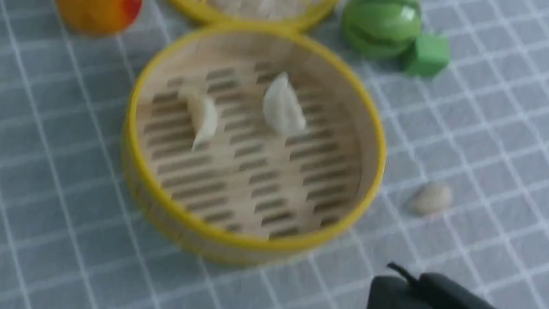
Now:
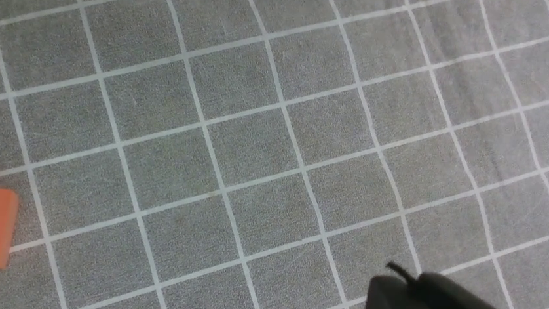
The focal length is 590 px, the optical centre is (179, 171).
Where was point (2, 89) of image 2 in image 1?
out of view
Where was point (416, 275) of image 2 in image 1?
on the gripper
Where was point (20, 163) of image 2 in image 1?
out of view
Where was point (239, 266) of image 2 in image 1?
out of view
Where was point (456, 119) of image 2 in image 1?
out of view
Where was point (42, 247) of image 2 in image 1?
out of view
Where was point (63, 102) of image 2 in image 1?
out of view
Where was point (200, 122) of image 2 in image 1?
out of view
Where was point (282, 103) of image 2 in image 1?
out of view
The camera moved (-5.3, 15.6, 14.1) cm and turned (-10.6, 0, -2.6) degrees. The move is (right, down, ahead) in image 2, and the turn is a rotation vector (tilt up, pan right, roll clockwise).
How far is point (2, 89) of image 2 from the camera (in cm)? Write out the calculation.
In image 1: out of view, so can't triangulate
Depth ~ 31.1 cm
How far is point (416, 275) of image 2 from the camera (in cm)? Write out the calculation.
In image 1: it moves with the camera, so can't triangulate
Depth ~ 34.2 cm
